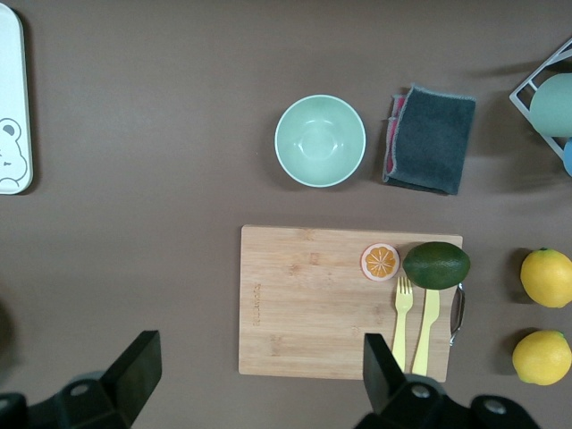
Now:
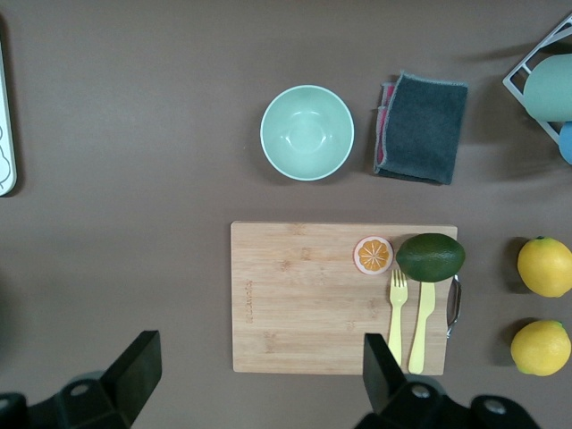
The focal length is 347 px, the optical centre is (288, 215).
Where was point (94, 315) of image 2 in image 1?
[102, 314]
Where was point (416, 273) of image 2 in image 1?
[423, 280]
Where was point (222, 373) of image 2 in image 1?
[227, 375]
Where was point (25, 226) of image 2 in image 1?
[38, 224]
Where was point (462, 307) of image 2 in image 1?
[465, 316]
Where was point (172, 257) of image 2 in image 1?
[182, 259]
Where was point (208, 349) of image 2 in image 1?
[214, 351]
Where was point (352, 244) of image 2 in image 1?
[360, 250]
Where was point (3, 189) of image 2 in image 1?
[18, 186]
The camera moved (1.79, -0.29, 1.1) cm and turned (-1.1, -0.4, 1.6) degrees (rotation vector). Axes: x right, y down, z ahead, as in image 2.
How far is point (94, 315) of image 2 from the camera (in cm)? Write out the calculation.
Match in image 1: (102, 314)
Lens distortion: small
Corrected for the turn = (102, 314) rotated by (1.1, 0.4, -1.6) degrees = (109, 312)
Disparity in x = 109 - 94 = 15 px
Pixels from centre = 109 - 288 = -179 px
Depth = (focal length × move right - pixels from centre × move ahead) / disparity = (347 × 1.79 - (-179) × 1.1) / 15 = (621.13 - (-196.9)) / 15 = 818.03 / 15 = 54.5 cm
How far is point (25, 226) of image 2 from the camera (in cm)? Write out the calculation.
Match in image 1: (38, 224)
Lens distortion: small
Corrected for the turn = (38, 224) rotated by (1.1, 0.4, -1.6) degrees = (42, 224)
Disparity in x = 42 - 25 = 17 px
Pixels from centre = 42 - 288 = -246 px
Depth = (focal length × move right - pixels from centre × move ahead) / disparity = (347 × 1.79 - (-246) × 1.1) / 17 = (621.13 - (-270.6)) / 17 = 891.73 / 17 = 52.5 cm
